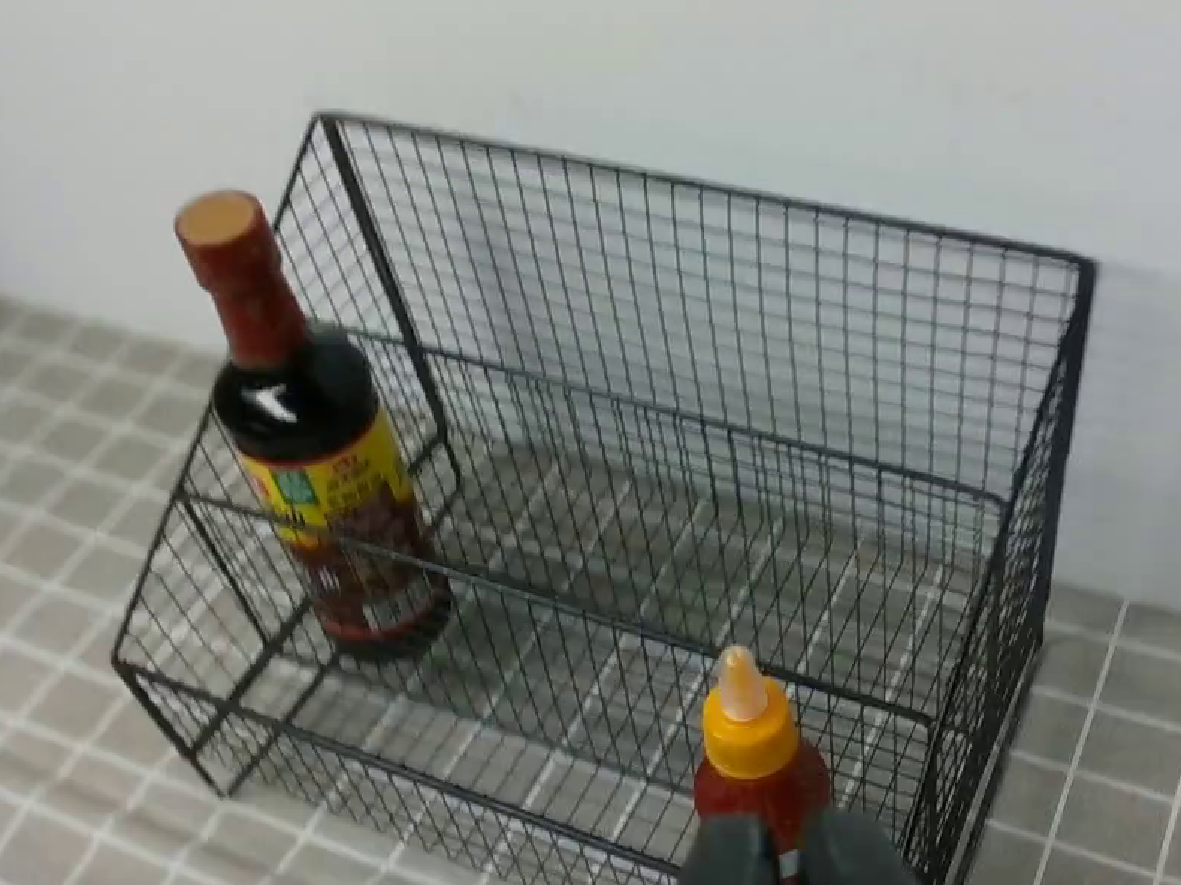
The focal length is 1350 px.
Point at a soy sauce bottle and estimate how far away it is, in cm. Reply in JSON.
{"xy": [295, 398], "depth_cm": 55.6}
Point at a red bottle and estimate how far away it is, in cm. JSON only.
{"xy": [760, 775], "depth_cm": 47.0}
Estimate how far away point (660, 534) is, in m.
0.78
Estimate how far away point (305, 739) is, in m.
0.63
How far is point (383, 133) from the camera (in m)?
0.67
